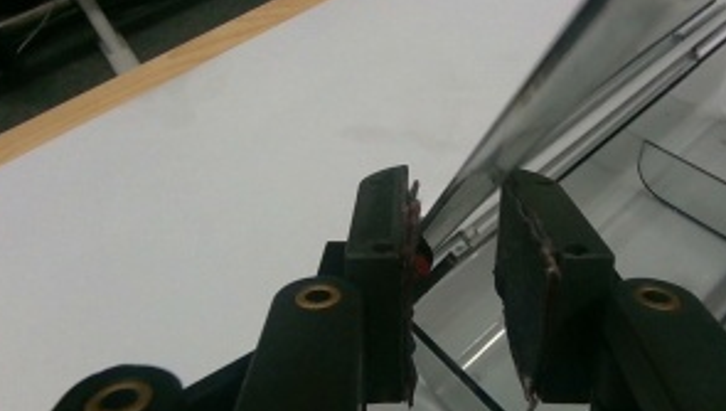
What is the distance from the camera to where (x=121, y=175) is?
11.00 inches

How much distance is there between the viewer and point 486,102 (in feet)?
0.873

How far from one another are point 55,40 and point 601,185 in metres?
1.955

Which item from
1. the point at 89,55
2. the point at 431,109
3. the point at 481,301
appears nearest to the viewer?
the point at 481,301

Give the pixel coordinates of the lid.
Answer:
(646, 13)

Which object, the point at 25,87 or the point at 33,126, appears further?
the point at 25,87

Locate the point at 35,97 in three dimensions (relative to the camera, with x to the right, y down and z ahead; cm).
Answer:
(-92.1, -30.7, 157.9)

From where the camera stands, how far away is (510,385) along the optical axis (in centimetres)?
17.2

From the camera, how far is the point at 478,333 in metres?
0.185

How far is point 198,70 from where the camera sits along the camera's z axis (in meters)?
0.331

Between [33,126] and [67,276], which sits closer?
[67,276]

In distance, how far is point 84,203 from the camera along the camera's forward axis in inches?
10.69

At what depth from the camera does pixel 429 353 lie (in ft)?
0.470

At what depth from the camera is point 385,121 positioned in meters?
0.270

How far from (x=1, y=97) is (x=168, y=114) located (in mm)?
1620

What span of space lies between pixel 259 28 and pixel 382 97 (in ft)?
0.438

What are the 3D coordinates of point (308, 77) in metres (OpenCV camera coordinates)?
(-0.030, -0.073, 0.306)

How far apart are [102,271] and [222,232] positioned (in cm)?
5.4
